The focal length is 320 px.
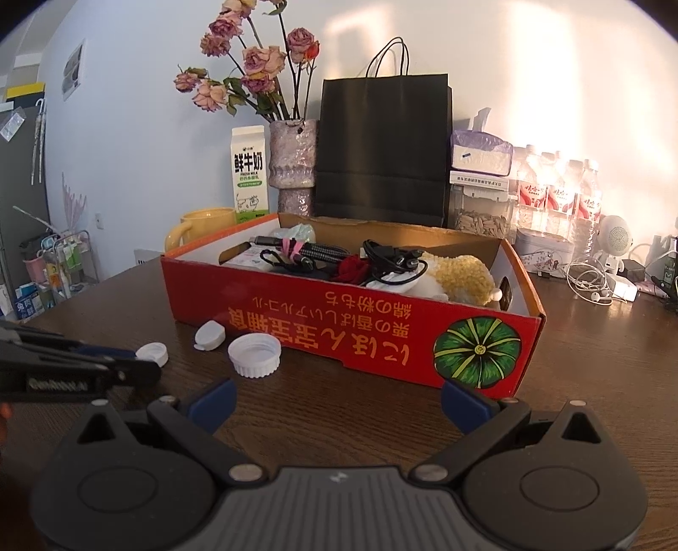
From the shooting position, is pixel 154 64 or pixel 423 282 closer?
pixel 423 282

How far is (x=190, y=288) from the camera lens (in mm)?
264

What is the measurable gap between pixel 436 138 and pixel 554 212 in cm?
26.3

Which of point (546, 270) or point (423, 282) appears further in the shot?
point (546, 270)

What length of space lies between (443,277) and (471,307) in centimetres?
11.1

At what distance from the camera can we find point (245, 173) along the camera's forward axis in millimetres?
580

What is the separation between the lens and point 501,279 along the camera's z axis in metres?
0.307

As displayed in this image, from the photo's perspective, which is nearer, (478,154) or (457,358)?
(457,358)

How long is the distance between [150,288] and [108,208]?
1.214 metres

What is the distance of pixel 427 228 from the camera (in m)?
0.381

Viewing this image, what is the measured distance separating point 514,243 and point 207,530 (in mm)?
586

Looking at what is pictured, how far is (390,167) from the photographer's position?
52.3 centimetres

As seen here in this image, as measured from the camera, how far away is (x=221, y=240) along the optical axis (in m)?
0.346

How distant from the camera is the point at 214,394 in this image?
0.338ft

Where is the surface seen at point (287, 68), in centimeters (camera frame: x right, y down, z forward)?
(-11.7, -51.9, 53.8)

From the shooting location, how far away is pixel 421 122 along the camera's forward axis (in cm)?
46.3

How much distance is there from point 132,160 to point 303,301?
1.237 m

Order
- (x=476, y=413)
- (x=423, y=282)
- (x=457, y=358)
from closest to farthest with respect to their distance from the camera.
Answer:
(x=476, y=413) < (x=457, y=358) < (x=423, y=282)

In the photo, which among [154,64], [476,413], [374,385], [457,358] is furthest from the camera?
[154,64]

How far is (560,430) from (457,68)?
0.680 m

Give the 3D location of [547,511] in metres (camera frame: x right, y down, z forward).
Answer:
(0.036, 0.036, 0.038)

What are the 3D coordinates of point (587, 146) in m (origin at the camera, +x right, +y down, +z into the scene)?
(0.491, -0.317, 0.421)

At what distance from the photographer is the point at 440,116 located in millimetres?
439
